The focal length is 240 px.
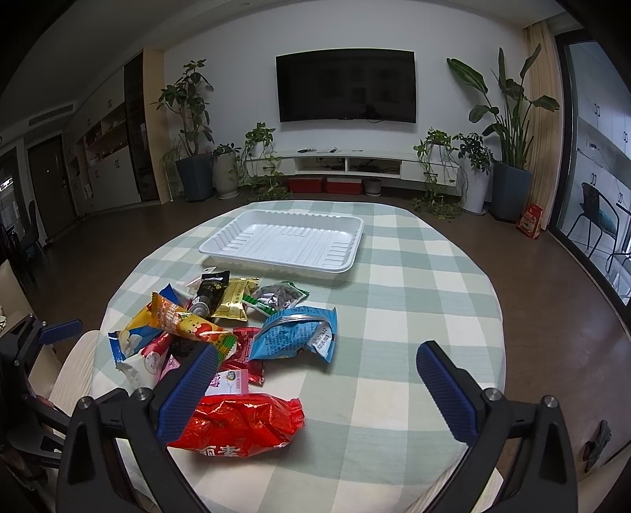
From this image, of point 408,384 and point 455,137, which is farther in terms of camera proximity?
point 455,137

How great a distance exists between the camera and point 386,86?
1.65 metres

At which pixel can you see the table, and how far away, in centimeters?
[414,316], 28.0 centimeters

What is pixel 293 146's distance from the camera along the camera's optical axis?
2148 millimetres

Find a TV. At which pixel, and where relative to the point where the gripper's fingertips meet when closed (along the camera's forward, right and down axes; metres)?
(345, 87), offset (1.594, 0.267, -1.727)

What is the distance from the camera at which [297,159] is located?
2.09m

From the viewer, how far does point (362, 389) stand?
207 mm

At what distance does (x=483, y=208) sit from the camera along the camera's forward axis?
2.06 meters

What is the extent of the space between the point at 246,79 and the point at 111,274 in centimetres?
214.5

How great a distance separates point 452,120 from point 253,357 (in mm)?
2590

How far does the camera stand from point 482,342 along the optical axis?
0.771 ft

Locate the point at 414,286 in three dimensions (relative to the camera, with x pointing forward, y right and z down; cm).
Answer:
(32.8, 14.1, 2.0)

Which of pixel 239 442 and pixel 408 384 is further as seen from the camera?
pixel 408 384

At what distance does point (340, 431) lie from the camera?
0.17 metres

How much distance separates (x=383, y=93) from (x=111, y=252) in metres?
2.89

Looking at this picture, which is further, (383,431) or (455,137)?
(455,137)

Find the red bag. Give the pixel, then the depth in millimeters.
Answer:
(241, 426), 139 millimeters

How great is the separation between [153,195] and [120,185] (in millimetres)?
778

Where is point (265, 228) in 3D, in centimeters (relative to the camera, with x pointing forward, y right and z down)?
(52.3, -11.3, -9.8)

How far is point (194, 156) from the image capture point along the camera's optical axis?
2104mm
